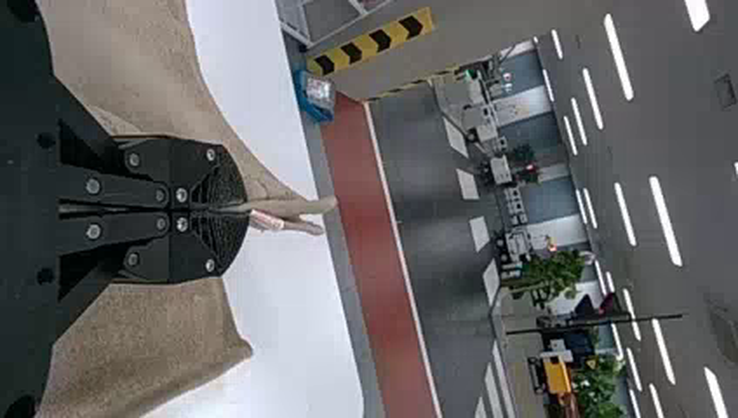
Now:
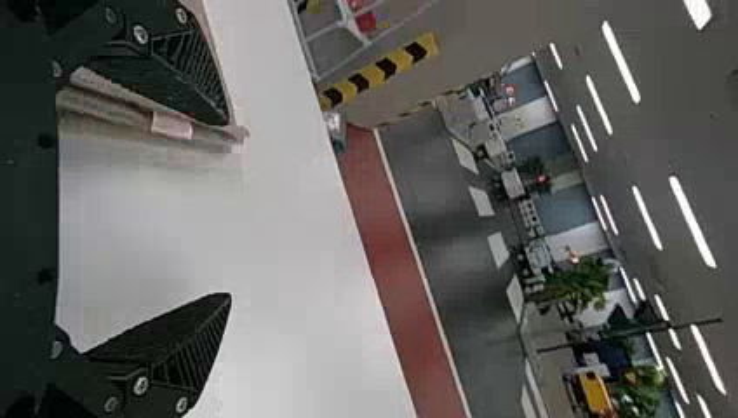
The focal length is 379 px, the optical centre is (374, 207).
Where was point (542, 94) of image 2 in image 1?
[539, 83]
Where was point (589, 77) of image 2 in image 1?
[586, 70]
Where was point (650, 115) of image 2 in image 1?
[639, 114]
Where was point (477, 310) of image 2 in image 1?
[452, 290]
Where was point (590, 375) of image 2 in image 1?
[554, 359]
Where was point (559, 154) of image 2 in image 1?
[550, 144]
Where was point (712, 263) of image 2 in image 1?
[679, 262]
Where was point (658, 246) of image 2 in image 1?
[632, 242]
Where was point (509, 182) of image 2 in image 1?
[497, 168]
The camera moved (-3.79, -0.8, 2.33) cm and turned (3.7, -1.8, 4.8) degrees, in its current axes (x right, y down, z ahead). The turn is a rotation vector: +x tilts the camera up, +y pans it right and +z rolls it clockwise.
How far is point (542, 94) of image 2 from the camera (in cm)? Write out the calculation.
In image 1: (539, 83)
Lens distortion: small
With the camera's turn undone = (539, 83) rotated by (-3.7, 1.8, -4.8) degrees = (540, 94)
Parallax in x = 540 - 542 = -2 px, too small to triangulate
Depth by eye ≈ 1242.3 cm
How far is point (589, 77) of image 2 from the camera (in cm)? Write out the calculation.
In image 1: (586, 70)
Lens distortion: small
With the camera's turn undone = (586, 70) rotated by (-3.7, 1.8, -4.8) degrees = (586, 77)
Parallax in x = 586 - 589 = -3 px, too small to triangulate
Depth by eye ≈ 755.5 cm
